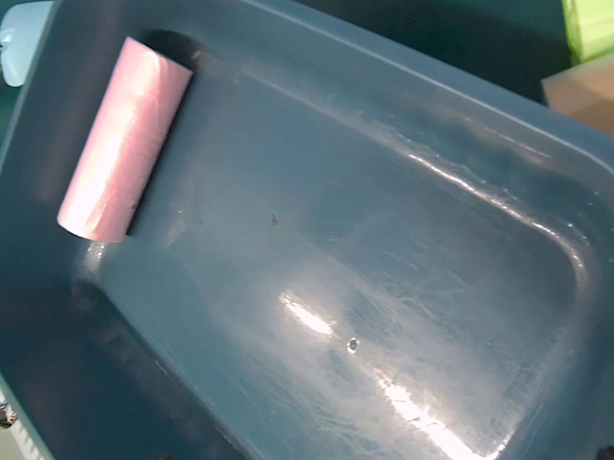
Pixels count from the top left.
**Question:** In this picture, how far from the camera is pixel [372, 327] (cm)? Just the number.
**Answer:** 22

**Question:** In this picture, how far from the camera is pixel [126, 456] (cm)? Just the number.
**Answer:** 25

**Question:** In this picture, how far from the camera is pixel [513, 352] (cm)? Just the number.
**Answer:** 18

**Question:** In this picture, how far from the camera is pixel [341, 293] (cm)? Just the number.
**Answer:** 23

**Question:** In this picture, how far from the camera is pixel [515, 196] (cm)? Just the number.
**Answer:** 18

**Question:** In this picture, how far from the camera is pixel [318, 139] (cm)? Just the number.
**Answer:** 25

